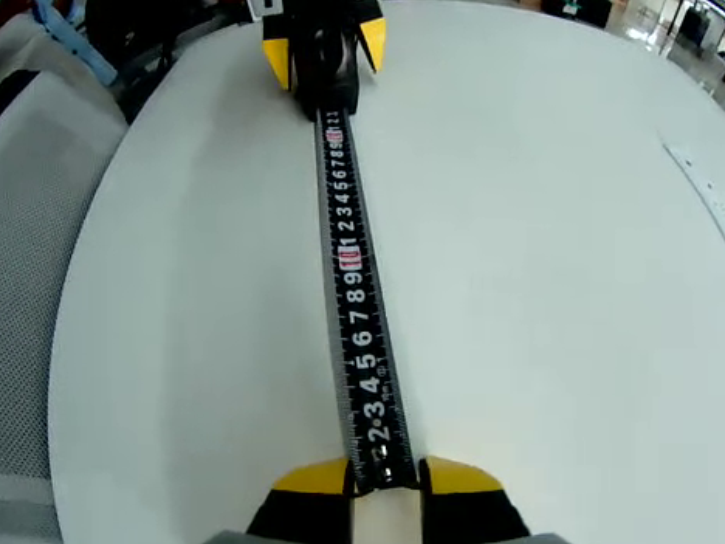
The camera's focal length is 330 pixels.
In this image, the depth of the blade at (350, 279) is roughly 0.141m.
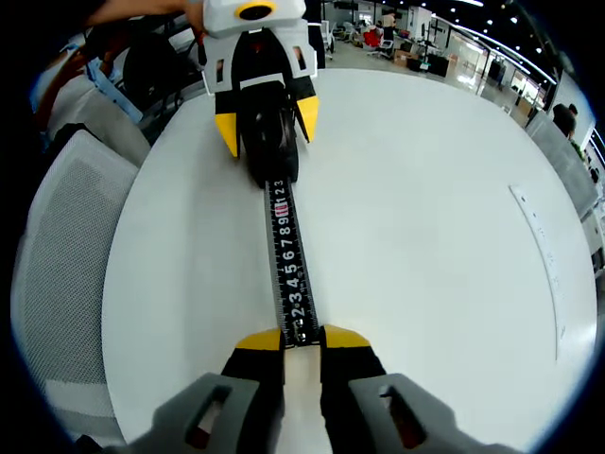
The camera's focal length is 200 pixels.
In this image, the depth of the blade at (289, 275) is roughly 0.123m.
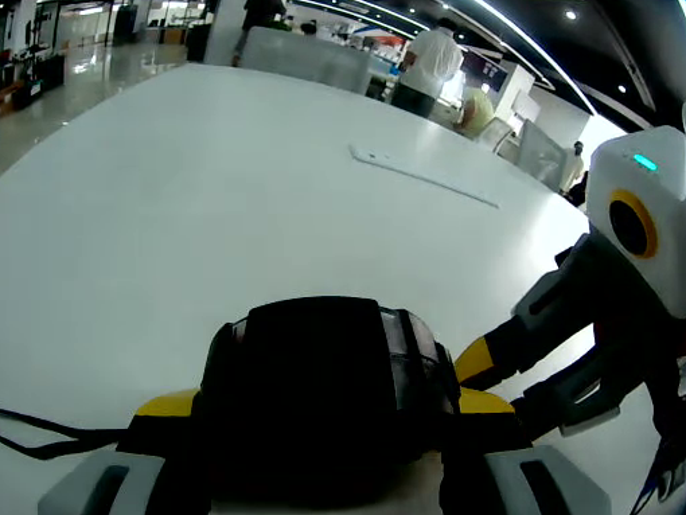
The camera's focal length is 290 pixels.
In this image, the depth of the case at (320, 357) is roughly 0.067m.
